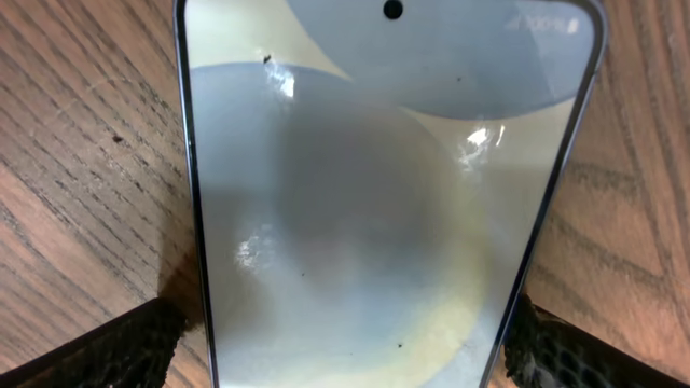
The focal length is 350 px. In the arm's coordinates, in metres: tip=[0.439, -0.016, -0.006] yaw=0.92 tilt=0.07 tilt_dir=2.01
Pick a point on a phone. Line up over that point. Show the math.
Phone: pixel (382, 112)
Spot straight below the gripper: (342, 318)
Error right in the picture ≈ 0.007 m
Error up in the picture ≈ 0.055 m
Picture right, in the arm's axes = (cos(yaw), sin(yaw)) = (cos(0.92), sin(0.92)) = (0.606, 0.796)
Picture up, in the arm's axes = (-sin(yaw), cos(yaw)) = (-0.796, 0.606)
Move = error right × picture right + error up × picture up = 0.007 × (0.606, 0.796) + 0.055 × (-0.796, 0.606) = (-0.040, 0.039) m
New position = tip + move = (0.439, -0.016) + (-0.040, 0.039) = (0.399, 0.023) m
Distance to move = √((-0.040)² + 0.039²) = 0.056 m
Lined up to begin with (within 0.02 m)? 0.056 ≥ 0.02, so no
